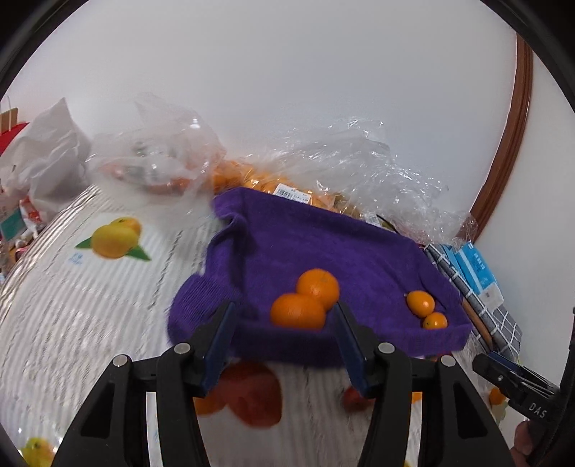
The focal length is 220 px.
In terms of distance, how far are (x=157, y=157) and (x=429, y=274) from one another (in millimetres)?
416

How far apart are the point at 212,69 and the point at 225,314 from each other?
42.1 centimetres

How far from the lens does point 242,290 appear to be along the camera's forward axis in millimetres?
186

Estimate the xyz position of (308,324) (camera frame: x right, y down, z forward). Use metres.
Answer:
(0.017, 0.053, 0.149)

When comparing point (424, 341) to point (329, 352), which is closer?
point (329, 352)

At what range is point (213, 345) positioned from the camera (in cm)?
7.3

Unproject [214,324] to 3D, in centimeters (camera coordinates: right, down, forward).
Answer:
(-2.9, 3.1, 8.5)

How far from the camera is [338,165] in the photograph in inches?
15.64

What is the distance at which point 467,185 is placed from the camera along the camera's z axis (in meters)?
0.486

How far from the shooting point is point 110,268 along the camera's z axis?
15.4cm

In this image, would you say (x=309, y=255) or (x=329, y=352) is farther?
(x=309, y=255)

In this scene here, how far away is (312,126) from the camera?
0.377 metres

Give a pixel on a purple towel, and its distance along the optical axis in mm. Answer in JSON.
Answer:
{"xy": [316, 248], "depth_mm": 289}

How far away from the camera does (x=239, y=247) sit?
20.9 cm

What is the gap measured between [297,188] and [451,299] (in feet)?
1.008

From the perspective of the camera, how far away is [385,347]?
7.3cm

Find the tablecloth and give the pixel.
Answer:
[90,287]

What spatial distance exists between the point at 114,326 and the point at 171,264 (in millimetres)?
83
